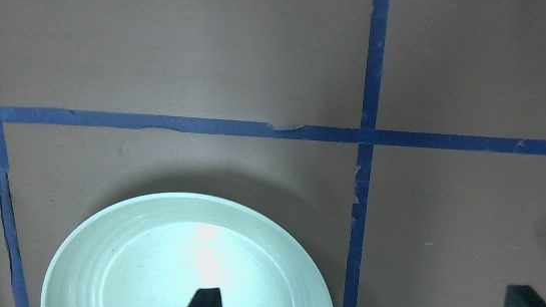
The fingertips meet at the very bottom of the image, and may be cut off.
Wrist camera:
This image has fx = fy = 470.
From the jaws, how far left or right is the plate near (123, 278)?
Answer: 15.6 cm left
How far forward, along the gripper's axis, is the plate from the tips of the jaws?
Answer: approx. 15.2 cm
